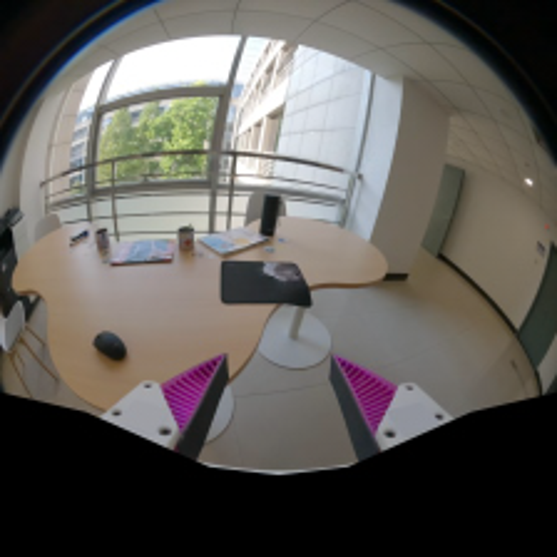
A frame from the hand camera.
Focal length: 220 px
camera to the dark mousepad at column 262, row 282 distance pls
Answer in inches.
around 29.1 in
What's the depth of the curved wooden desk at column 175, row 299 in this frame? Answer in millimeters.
around 590 mm
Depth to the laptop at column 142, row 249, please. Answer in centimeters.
around 78.3 cm
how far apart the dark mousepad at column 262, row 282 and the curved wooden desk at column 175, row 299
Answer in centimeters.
around 29.5 cm
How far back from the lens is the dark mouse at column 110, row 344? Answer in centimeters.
around 36.4 cm
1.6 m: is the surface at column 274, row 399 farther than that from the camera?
nope
